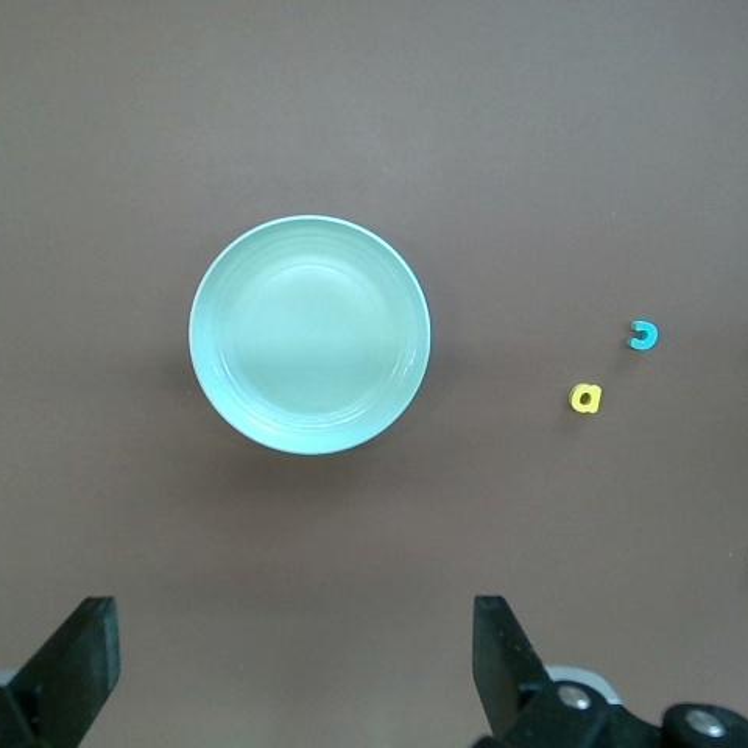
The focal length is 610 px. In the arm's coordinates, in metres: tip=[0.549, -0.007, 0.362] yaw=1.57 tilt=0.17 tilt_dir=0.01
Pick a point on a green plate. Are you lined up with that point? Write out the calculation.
Green plate: pixel (307, 334)
Going straight down, the gripper lands at: (321, 346)
Gap right in the picture ≈ -0.011 m
Gap up in the picture ≈ 0.011 m
Picture right, in the arm's axes = (cos(yaw), sin(yaw)) = (cos(1.57), sin(1.57)) = (0.001, 1.000)
Picture up, in the arm's axes = (-sin(yaw), cos(yaw)) = (-1.000, 0.001)
Move = gap right · picture right + gap up · picture up = -0.011 · (0.001, 1.000) + 0.011 · (-1.000, 0.001) = (-0.011, -0.011) m
New position = tip + move = (0.549, -0.007) + (-0.011, -0.011) = (0.538, -0.018) m
Length of the move = √((-0.011)² + (-0.011)²) = 0.016 m
Lined up (within 0.02 m)? 0.016 < 0.02, so yes
